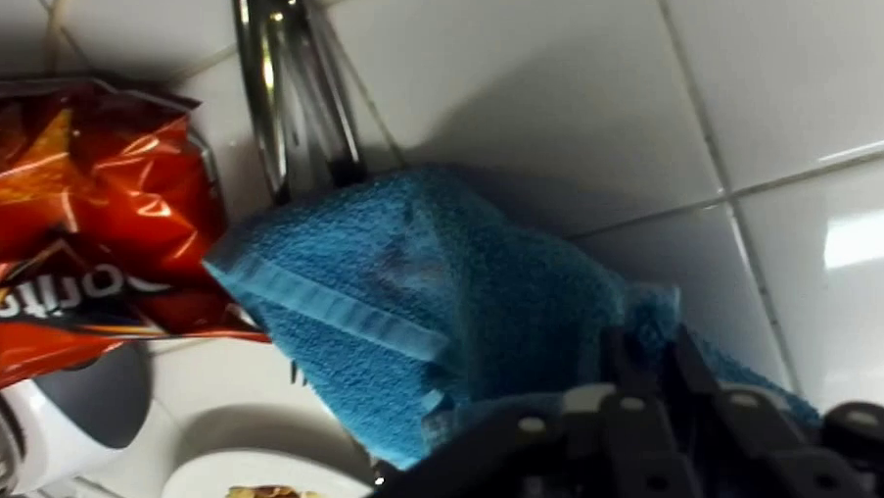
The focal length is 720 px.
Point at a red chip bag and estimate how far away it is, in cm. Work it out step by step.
Location: (90, 199)
Endpoints: (71, 78), (121, 343)
Size in the image = √((121 − 71)² + (343 − 78)²) = 270 px
Real size ≈ 10.5 cm
Depth = focal length × real size / size in the image = 720 × 10.5 / 270 = 28.0 cm
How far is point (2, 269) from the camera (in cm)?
27.6
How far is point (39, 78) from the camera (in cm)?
29.5
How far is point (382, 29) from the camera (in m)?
0.25
